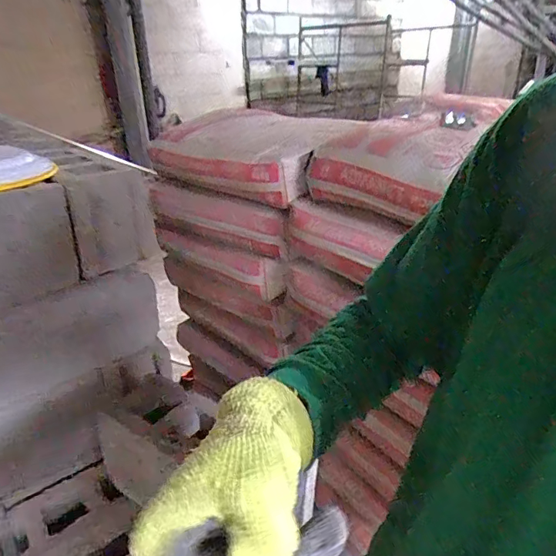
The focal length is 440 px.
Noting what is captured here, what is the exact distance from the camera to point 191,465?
223 mm

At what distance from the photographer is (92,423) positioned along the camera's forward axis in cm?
94.7

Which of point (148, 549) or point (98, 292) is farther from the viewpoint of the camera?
point (98, 292)

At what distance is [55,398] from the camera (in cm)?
87.2

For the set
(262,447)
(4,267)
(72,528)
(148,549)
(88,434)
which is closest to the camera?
(148,549)

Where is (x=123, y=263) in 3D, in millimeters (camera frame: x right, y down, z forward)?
(-317, -29, 899)

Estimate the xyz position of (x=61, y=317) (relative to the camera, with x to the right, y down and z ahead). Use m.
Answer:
(-0.416, 0.076, 0.841)

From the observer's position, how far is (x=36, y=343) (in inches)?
32.17

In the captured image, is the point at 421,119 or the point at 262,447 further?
the point at 421,119

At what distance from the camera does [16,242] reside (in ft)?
2.429

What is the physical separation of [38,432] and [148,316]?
12.22 inches

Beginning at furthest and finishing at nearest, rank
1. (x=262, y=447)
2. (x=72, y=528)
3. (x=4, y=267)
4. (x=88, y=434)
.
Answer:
(x=88, y=434), (x=72, y=528), (x=4, y=267), (x=262, y=447)

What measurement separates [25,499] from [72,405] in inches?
8.07

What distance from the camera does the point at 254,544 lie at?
0.184 metres

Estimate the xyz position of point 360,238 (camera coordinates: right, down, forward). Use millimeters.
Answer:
(136, -66, 725)

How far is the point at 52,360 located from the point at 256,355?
47.7 centimetres

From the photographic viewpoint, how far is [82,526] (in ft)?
2.730

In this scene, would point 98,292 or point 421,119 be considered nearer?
point 421,119

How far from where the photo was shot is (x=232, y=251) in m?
1.010

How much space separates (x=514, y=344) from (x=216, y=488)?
172 mm

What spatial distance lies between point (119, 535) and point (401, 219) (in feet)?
2.588

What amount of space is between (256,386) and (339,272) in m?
0.513

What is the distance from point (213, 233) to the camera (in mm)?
1033
